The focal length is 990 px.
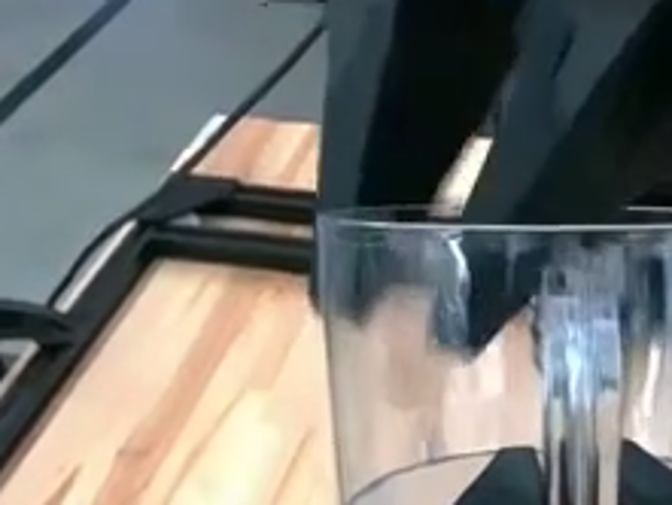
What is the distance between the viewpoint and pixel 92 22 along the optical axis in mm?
2986

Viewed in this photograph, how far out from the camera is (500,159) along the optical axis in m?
0.143

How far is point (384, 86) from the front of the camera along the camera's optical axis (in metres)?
0.159

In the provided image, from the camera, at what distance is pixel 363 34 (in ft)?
0.534

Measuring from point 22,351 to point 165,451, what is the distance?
0.489ft

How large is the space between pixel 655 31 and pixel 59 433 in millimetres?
567

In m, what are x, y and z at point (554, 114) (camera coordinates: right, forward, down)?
(0.032, 0.140, -0.020)

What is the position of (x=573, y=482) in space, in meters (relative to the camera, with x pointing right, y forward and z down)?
(0.023, 0.094, 0.023)

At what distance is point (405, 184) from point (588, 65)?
3.8 centimetres

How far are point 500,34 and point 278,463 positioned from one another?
0.445 m

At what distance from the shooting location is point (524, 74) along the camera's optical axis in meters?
0.146

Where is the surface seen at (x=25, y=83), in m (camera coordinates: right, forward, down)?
(-0.799, 2.756, -0.439)

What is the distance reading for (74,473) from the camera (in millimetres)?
614

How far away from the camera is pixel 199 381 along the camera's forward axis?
2.164ft

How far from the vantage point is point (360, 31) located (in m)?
0.163

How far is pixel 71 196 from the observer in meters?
2.325
